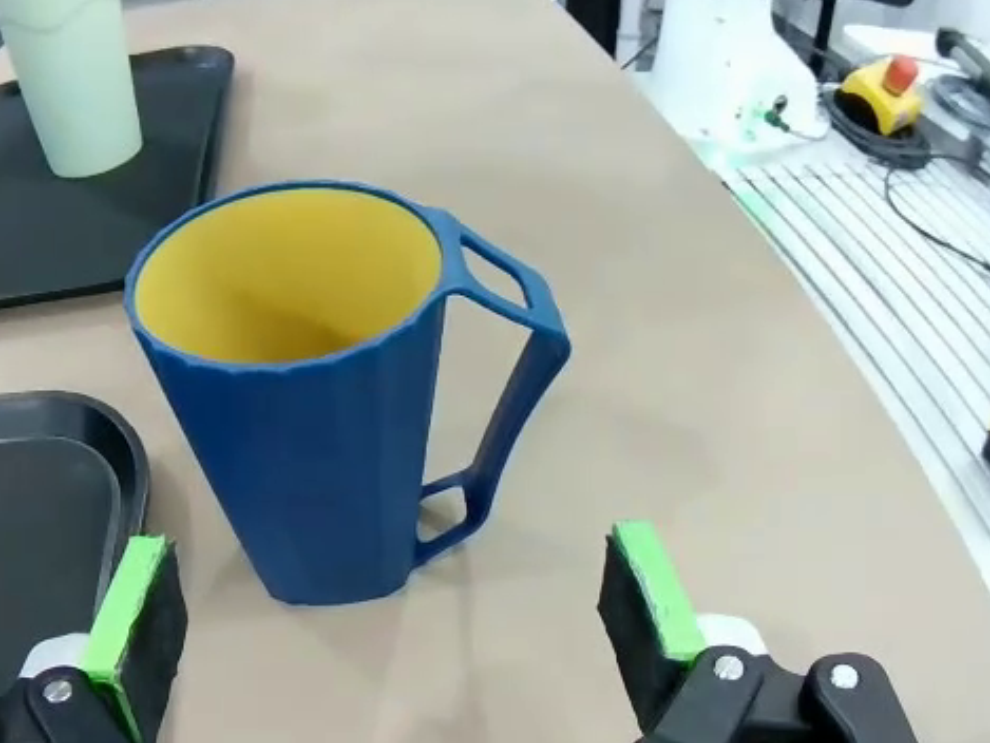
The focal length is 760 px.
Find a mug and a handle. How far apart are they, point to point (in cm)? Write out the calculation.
Mug: pixel (288, 305), depth ~ 22.7 cm
Handle: pixel (545, 355), depth ~ 18.9 cm
Difference in the image plane ~ 7.1 cm
Depth difference = 22.7 - 18.9 = 3.8 cm
Straight-line distance = sqrt(difference in the image plane**2 + depth difference**2) = sqrt(7.1**2 + 3.8**2) = 8.1 cm
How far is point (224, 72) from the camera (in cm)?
56.2
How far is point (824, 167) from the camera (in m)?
0.70
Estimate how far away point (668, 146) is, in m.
0.46
